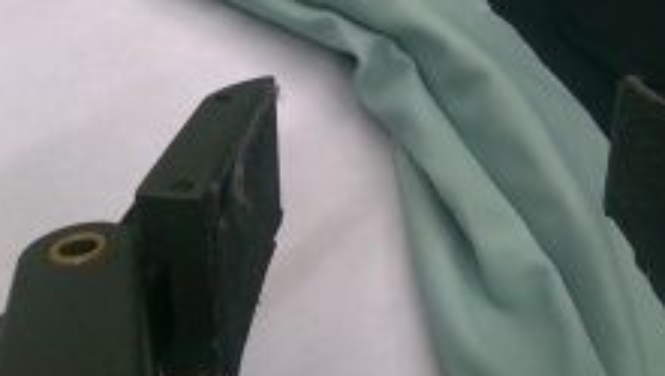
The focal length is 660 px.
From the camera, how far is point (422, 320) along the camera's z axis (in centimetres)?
15.2

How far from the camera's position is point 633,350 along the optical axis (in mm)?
140

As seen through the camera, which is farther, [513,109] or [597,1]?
[597,1]

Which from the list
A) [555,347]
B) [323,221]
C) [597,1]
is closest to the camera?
[555,347]

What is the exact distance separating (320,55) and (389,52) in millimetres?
26

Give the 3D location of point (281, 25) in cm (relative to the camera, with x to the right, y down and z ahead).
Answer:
(-1.3, -4.4, 17.3)

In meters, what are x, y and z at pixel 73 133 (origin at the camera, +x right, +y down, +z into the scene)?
(-0.059, -0.013, 0.153)

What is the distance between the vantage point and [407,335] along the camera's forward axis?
0.495ft

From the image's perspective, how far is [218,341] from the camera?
7.8cm

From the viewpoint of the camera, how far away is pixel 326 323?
0.15 m

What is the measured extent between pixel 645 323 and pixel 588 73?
0.07 meters

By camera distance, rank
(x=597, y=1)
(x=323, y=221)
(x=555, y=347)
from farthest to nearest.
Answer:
(x=597, y=1)
(x=323, y=221)
(x=555, y=347)

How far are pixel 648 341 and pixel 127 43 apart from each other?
0.14 meters

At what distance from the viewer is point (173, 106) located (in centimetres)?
16.0

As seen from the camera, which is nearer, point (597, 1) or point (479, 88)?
point (479, 88)

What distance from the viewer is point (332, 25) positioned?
0.509 ft

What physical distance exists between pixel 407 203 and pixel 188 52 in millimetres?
67

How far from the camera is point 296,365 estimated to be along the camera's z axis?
0.473 ft

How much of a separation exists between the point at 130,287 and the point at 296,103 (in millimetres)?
105

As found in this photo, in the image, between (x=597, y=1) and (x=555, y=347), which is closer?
(x=555, y=347)

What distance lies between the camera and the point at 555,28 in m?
0.18

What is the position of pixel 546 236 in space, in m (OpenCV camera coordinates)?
(0.048, 0.011, 0.144)

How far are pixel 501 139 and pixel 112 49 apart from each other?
0.10 meters
